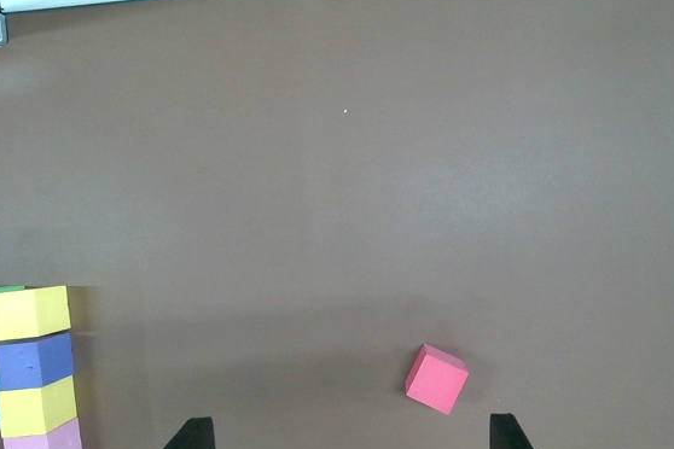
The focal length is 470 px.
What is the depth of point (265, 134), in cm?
64.0
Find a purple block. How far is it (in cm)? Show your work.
Pixel: (33, 363)
Endpoints: (30, 340), (39, 386)
Size in the image = sqrt((39 - 30)^2 + (386 - 340)^2) = 47 px
True size: about 6.2 cm
Distance = focal length * true size / size in the image = 470 * 6.2 / 47 = 62.0 cm
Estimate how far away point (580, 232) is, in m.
0.626
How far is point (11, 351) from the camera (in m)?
0.596
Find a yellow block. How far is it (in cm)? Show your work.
Pixel: (30, 412)
Endpoints: (33, 389), (43, 433)
Size in the image = sqrt((43 - 33)^2 + (433 - 389)^2) = 45 px
True size: about 6.1 cm
Distance = focal length * true size / size in the image = 470 * 6.1 / 45 = 63.7 cm
